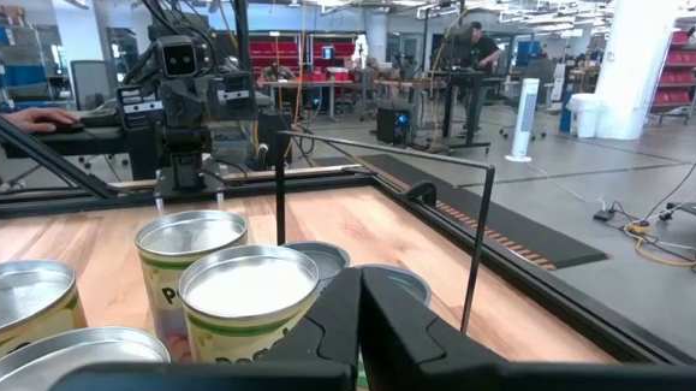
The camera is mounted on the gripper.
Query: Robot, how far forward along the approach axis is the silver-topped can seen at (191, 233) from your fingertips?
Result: Roughly 0.140 metres.
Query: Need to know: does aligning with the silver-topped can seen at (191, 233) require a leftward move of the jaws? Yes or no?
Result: Yes
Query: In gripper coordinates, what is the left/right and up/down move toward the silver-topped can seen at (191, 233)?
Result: Left: 0.094 metres, then down: 0.043 metres.
